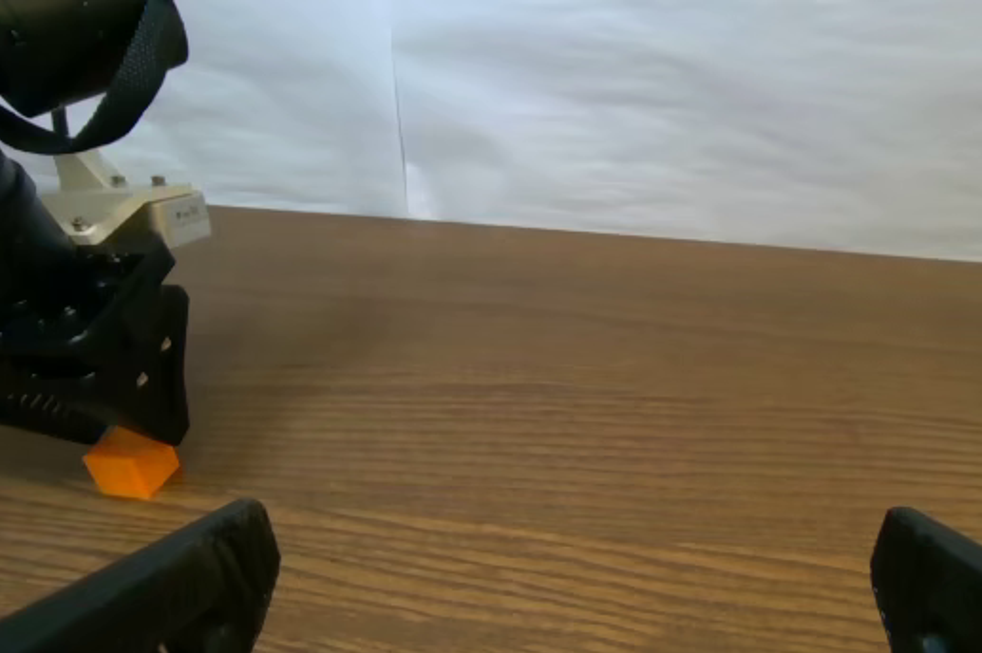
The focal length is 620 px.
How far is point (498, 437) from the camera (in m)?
0.374
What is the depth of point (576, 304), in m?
0.510
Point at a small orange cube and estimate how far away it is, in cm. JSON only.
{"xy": [132, 464], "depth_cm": 31.0}
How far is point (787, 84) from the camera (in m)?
0.540
